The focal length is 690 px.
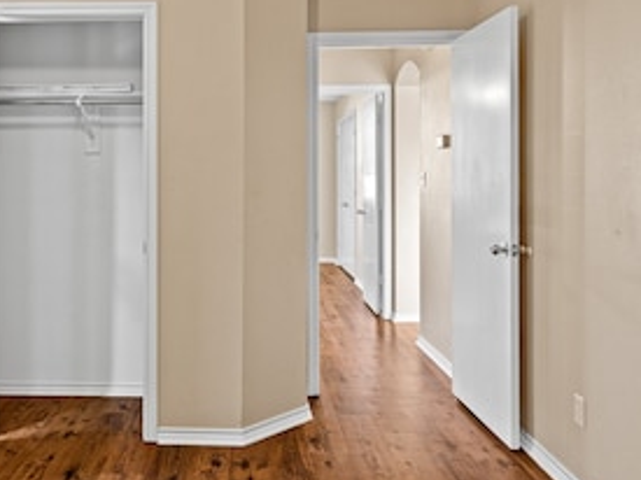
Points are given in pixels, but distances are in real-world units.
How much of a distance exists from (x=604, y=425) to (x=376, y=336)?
2.97 meters

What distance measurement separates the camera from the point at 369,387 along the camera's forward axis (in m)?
4.31

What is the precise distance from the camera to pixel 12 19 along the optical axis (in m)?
3.16

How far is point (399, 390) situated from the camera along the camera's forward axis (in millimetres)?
4279

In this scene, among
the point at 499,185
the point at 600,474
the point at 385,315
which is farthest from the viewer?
the point at 385,315

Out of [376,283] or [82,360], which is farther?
[376,283]

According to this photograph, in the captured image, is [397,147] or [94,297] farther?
[397,147]

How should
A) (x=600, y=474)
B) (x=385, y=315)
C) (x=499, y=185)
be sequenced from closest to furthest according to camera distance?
(x=600, y=474), (x=499, y=185), (x=385, y=315)

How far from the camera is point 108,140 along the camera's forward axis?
3836 millimetres

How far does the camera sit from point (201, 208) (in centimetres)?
325

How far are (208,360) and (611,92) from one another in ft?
6.74

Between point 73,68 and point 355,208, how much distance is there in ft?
15.1

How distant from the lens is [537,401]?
3325 mm

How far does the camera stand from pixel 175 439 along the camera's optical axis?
10.9 ft

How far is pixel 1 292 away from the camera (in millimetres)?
3865

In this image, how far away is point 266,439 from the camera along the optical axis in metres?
3.44

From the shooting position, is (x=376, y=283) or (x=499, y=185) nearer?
(x=499, y=185)

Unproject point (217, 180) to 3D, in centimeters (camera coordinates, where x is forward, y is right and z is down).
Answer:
(325, -50, -29)

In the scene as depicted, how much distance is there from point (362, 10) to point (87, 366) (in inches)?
103

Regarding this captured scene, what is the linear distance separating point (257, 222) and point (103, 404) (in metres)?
1.45

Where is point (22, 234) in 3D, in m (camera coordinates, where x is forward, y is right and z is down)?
(3.84, -1.74, -0.03)

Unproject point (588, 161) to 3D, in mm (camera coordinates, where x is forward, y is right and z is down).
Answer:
(2806, 1012, -311)

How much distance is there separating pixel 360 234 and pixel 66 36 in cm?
452
